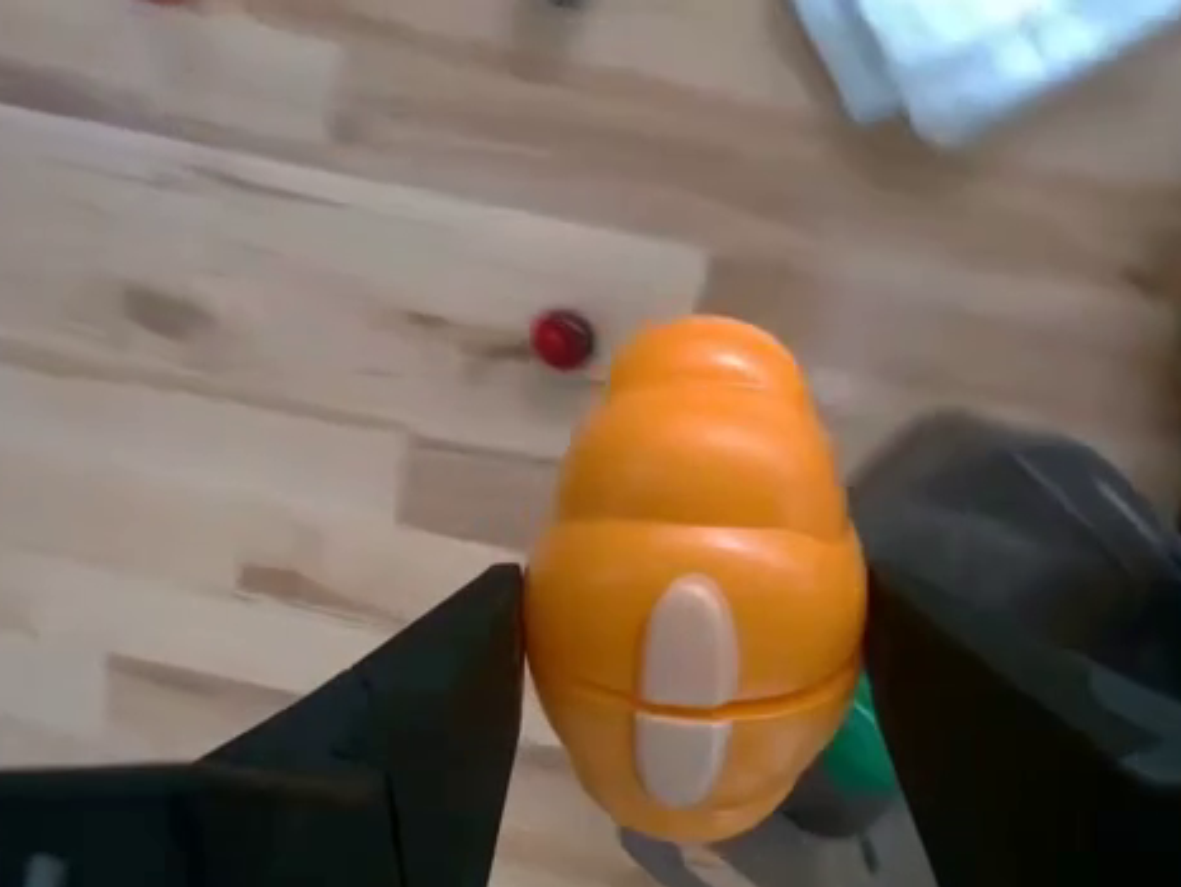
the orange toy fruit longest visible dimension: 6.4 cm
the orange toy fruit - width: 3.9 cm
